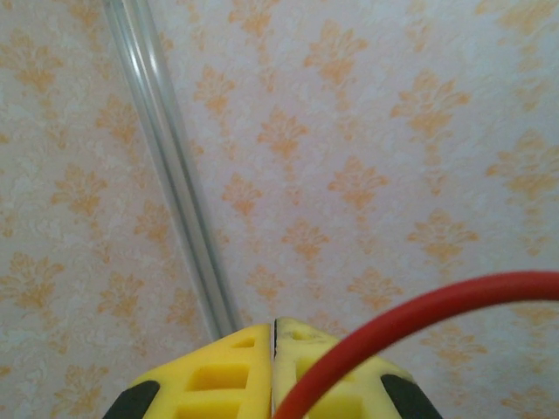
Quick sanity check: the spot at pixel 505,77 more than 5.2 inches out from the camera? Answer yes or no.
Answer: yes
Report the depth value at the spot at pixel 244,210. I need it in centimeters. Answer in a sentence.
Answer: The camera is separated from the spot at pixel 244,210 by 42.4 centimeters.
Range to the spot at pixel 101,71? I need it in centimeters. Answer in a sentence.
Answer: The spot at pixel 101,71 has a depth from the camera of 36.7 centimeters.
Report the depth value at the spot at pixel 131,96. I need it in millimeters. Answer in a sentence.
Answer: From where the picture was taken, the spot at pixel 131,96 is about 396 millimeters away.
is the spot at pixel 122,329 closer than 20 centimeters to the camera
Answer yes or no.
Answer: no
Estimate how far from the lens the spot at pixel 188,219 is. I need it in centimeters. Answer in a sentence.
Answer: The spot at pixel 188,219 has a depth from the camera of 43.2 centimeters.
